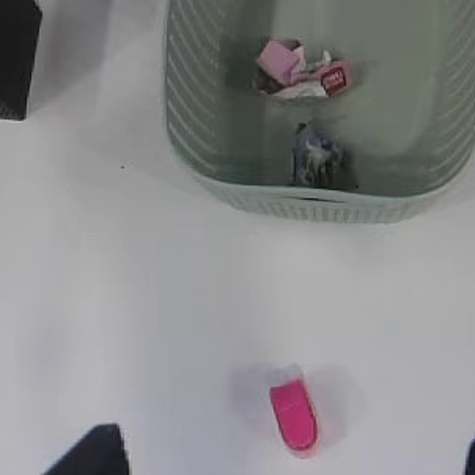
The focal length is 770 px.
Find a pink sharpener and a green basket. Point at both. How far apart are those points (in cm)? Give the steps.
Pink sharpener: pixel (290, 398), depth ≈ 39.5 cm
Green basket: pixel (398, 3), depth ≈ 46.5 cm
Difference across the image ≈ 23.6 cm
Depth difference = 46.5 - 39.5 = 7.0 cm
Total distance = √(difference across the image² + depth difference²) = √(23.6² + 7.0²) = 24.6 cm
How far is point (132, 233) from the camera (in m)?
0.446
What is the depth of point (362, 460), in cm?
41.5
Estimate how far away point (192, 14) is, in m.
0.414
